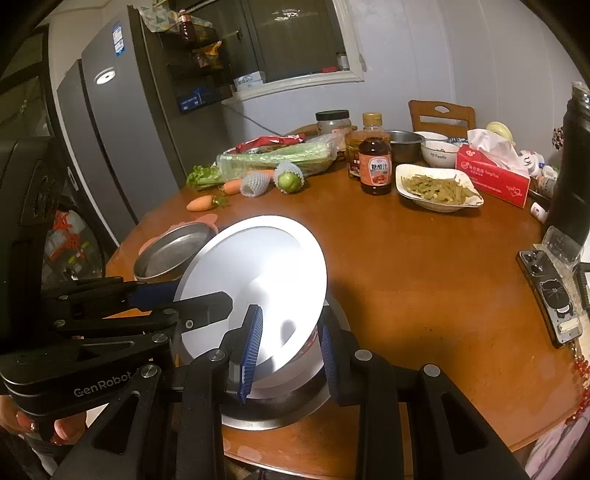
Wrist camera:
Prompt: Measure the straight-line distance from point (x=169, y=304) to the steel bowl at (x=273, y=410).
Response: About 3.8 inches.

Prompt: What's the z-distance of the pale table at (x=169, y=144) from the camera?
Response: I'd need a view that shows the pale table, and this one doesn't.

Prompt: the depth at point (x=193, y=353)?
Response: Somewhere near 4.9 inches.

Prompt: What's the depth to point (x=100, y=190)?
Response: Close to 42.6 inches.

